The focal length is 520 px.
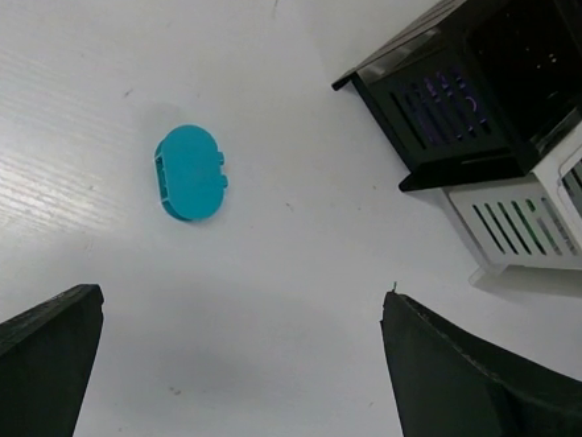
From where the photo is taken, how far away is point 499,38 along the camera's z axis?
1.238 feet

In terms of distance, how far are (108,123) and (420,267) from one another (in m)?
0.275

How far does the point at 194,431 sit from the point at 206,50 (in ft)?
0.908

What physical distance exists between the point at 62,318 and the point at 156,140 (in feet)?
0.853

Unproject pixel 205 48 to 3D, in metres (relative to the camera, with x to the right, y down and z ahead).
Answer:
(-0.063, -0.124, 0.379)

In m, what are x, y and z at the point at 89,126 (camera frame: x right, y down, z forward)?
(-0.136, -0.062, 0.345)

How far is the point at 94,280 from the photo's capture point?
1.124ft

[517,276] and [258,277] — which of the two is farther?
[517,276]

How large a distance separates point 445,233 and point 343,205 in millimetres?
102

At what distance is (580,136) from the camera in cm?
34.3

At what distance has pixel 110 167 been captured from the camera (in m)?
0.349

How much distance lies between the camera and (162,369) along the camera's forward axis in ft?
1.176

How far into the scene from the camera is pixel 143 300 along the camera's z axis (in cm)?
35.5

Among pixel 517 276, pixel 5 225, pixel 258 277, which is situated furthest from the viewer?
pixel 517 276

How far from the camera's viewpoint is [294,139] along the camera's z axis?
405mm

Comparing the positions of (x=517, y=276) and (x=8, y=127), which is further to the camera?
(x=517, y=276)

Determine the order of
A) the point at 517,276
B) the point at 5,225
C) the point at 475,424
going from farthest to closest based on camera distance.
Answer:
1. the point at 517,276
2. the point at 5,225
3. the point at 475,424

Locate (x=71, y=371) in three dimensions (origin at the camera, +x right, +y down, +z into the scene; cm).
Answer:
(-5.5, 3.8, 12.4)

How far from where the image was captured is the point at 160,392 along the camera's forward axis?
357 millimetres

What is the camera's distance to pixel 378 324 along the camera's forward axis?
0.429 meters

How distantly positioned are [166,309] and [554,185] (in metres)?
0.268

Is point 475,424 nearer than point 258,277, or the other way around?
point 475,424

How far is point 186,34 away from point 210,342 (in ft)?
0.731
